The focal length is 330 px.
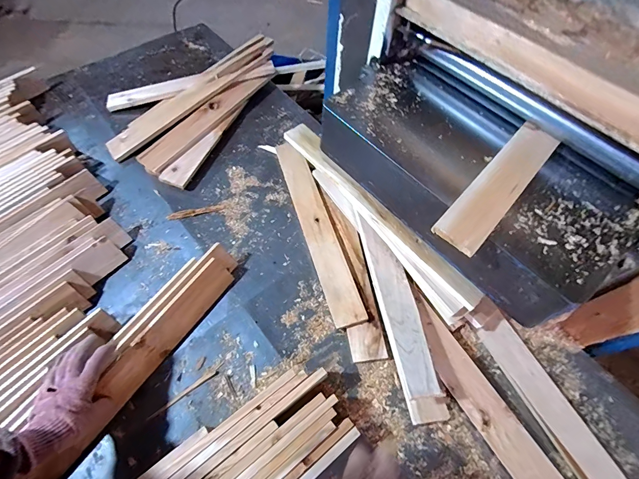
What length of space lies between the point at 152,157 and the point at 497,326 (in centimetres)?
89.2

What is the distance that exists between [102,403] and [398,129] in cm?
69.8

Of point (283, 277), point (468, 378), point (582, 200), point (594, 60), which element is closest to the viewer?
point (594, 60)

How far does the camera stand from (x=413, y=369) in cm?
56.3

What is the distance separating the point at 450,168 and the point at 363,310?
1.045 ft

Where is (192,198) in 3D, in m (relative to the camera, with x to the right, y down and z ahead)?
(-0.320, -0.102, 0.818)

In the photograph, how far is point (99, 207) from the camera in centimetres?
76.7

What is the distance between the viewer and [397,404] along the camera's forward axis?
607 millimetres

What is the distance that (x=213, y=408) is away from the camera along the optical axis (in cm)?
59.3

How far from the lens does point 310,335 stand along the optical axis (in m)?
0.665

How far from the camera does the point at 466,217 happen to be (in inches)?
18.95

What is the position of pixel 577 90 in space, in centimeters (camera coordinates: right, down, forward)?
(38.0, -22.0, 48.2)

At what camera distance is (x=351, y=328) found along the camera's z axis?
0.662 metres

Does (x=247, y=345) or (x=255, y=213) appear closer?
(x=247, y=345)

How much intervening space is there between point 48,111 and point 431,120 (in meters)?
1.066

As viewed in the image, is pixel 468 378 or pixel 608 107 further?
pixel 468 378

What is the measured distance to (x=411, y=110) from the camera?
2.034 feet

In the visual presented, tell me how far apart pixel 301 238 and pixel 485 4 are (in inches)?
20.93

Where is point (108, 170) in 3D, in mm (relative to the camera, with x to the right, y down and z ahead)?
(-558, -183, 864)

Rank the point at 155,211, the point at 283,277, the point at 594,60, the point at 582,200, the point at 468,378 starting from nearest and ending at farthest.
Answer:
the point at 594,60 → the point at 582,200 → the point at 468,378 → the point at 283,277 → the point at 155,211

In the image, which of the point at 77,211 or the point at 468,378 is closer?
the point at 468,378

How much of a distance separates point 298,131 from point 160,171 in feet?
1.204

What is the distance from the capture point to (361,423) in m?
0.591
